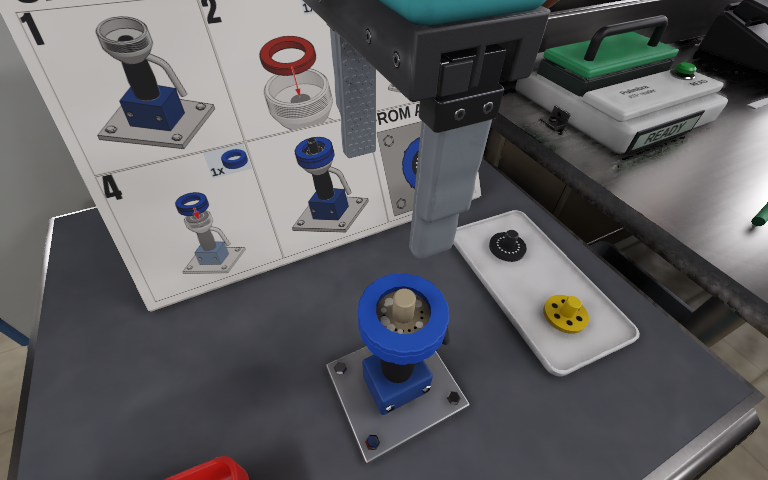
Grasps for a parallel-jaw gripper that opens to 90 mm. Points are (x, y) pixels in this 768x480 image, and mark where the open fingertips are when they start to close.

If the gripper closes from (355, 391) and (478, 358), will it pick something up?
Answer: No

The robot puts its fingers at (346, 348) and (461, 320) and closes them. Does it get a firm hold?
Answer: Yes

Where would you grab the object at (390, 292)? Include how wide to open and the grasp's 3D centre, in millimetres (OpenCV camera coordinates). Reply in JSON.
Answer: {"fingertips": [[342, 315], [461, 330]], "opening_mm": 81, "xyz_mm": [12, 56, 249]}

